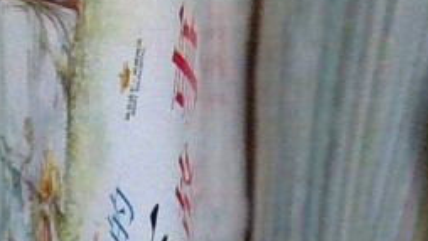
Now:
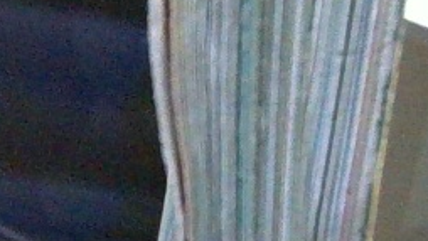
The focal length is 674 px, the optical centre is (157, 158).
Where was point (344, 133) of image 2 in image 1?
moved
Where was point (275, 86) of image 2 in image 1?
moved
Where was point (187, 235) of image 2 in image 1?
moved
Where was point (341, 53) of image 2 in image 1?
moved
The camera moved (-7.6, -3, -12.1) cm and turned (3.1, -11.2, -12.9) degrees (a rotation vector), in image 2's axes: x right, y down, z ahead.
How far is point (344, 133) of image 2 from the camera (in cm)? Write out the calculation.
Same point in image 1: it moved, so can't triangulate
Estimated depth ≈ 6.0 cm
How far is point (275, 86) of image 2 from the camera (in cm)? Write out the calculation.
Same point in image 1: it moved, so can't triangulate
Estimated depth ≈ 5.9 cm
